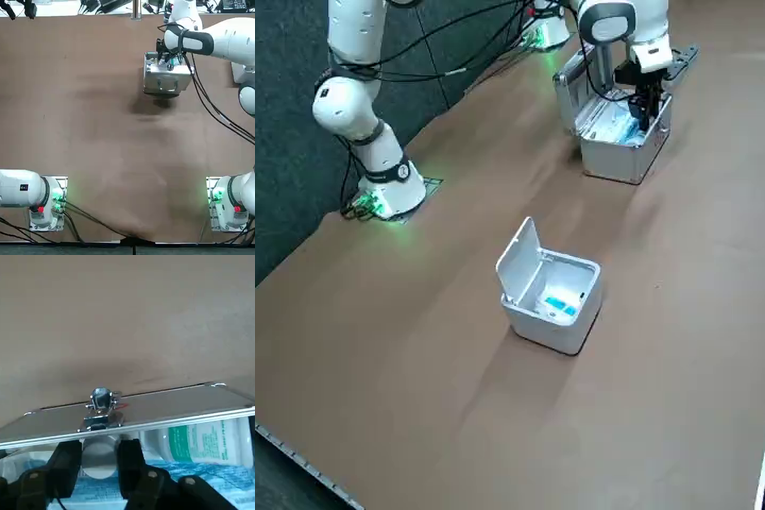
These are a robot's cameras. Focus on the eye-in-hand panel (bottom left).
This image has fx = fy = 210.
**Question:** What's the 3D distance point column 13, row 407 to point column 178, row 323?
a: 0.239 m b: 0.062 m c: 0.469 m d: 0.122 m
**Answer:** a: 0.239 m

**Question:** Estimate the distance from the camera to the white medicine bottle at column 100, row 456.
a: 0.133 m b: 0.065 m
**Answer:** a: 0.133 m

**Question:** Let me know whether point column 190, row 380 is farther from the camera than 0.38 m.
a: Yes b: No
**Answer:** b: No

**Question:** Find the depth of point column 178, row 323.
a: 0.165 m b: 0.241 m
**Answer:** b: 0.241 m

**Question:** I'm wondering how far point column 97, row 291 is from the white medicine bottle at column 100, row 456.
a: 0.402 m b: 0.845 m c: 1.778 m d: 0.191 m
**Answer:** d: 0.191 m

